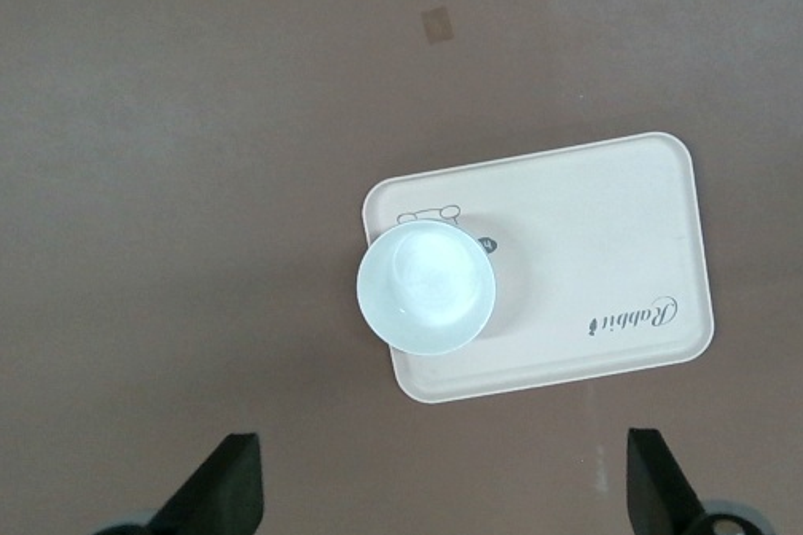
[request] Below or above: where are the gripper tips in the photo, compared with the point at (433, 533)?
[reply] Above
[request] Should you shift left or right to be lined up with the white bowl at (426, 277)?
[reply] Left
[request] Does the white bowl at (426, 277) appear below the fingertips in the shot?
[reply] No
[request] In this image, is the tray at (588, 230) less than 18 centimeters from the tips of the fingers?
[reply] No
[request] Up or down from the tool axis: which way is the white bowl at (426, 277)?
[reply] Down
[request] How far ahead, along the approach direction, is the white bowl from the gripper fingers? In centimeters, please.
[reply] 40.4 centimeters
